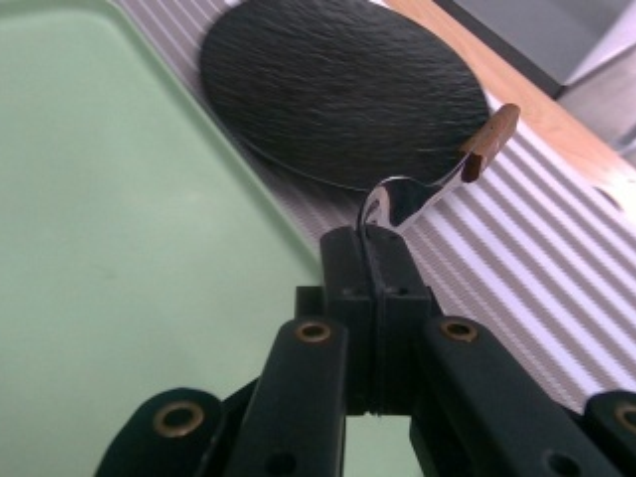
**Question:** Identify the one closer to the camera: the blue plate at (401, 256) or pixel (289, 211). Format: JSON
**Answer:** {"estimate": null}

**Question:** Tell me the distance between pixel (348, 255) and pixel (539, 215). (in cm) Roughly is fine. Format: JSON
**Answer:** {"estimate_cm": 24}

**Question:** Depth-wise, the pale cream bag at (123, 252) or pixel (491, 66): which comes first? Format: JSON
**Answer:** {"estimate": null}

**Question:** How far away from the viewer does pixel (476, 249) sit? (in cm) Roughly is fine. Format: JSON
**Answer:** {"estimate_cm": 27}

**Question:** If I'm looking through this camera, how far away is the round black plate at (342, 84)? (in cm) Roughly is fine. Format: JSON
**Answer:** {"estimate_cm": 31}

